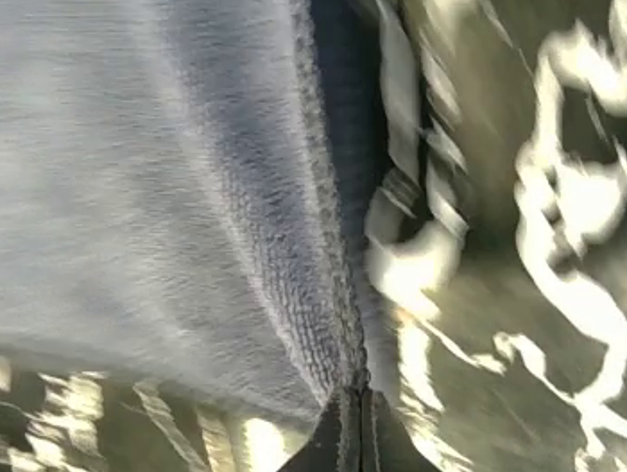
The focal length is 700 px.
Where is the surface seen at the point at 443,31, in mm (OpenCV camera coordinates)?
(29, -44, 158)

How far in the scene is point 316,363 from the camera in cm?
20.8

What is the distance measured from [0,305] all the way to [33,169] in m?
0.06

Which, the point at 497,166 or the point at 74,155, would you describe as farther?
the point at 74,155

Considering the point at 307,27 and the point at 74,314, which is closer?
the point at 307,27

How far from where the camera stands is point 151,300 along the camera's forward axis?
8.84 inches

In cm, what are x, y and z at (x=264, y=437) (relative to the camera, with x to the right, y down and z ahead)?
(-1.6, 6.7, 23.2)

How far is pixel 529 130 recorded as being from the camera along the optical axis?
157 mm

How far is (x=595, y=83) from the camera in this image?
148mm

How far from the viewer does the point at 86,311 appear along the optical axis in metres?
0.24

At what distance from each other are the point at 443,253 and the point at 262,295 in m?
0.06

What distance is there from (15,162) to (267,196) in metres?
0.08

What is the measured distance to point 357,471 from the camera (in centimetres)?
9.8

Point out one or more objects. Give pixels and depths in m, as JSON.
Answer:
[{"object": "towel", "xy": [42, 128], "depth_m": 0.213}]

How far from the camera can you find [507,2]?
150 mm

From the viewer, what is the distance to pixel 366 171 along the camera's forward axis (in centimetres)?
17.8

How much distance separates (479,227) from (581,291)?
0.096 ft

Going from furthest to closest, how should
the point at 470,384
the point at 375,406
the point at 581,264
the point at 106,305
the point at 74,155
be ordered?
the point at 106,305
the point at 74,155
the point at 470,384
the point at 581,264
the point at 375,406
